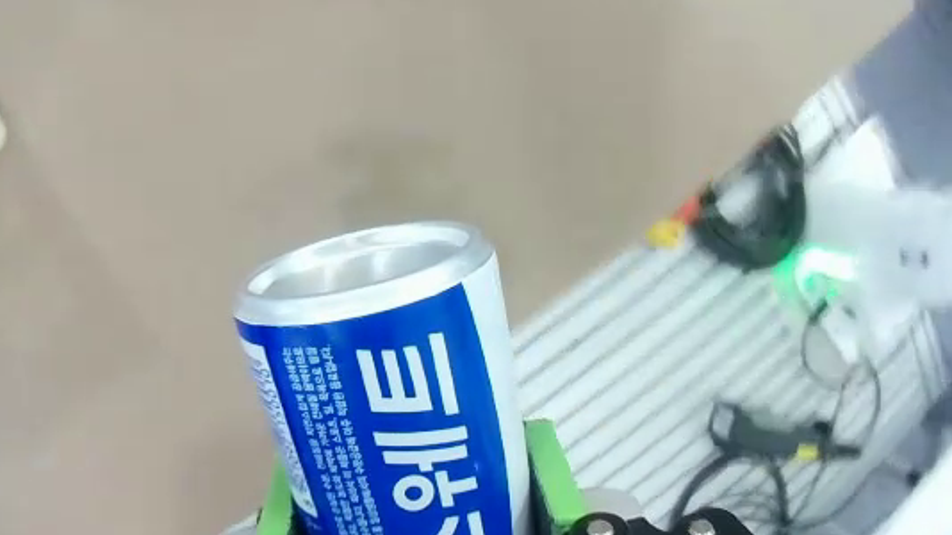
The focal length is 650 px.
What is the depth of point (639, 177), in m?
0.48
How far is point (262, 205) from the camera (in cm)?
46.2
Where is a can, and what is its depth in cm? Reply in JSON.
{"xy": [373, 329], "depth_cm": 10.8}
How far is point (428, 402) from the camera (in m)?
0.11
